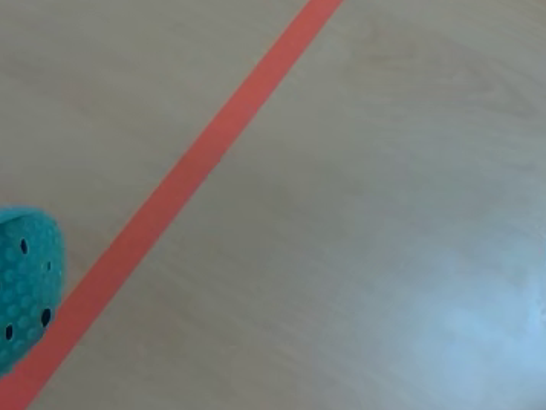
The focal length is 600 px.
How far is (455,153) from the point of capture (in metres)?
0.37

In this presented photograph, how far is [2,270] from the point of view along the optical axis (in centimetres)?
10.1

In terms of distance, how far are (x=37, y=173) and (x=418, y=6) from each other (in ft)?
0.91

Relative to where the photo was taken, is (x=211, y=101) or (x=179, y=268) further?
(x=211, y=101)

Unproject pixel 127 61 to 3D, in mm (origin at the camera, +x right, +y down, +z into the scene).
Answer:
(-93, -93, 409)

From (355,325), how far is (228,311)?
0.224 feet

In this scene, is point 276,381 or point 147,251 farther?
point 147,251

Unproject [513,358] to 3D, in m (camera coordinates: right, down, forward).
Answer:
(0.129, 0.083, 0.306)

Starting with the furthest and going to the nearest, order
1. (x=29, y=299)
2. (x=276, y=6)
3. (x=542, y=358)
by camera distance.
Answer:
(x=276, y=6) → (x=542, y=358) → (x=29, y=299)

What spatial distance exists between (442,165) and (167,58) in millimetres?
193

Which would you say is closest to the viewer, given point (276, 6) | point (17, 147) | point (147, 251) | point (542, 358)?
point (542, 358)

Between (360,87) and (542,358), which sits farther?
(360,87)

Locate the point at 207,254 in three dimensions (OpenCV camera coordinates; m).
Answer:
(-0.036, 0.028, 0.342)

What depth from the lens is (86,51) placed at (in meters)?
0.41

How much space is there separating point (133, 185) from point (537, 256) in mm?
240

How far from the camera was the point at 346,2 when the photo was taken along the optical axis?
42.9 centimetres

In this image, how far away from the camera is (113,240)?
13.73 inches

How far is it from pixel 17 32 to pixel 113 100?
0.09 m

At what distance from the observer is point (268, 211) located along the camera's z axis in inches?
13.90

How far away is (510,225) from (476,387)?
0.328 ft

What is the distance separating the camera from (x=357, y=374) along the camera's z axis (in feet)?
1.01

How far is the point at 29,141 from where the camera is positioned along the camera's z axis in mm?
382

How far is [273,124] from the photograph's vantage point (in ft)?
1.25
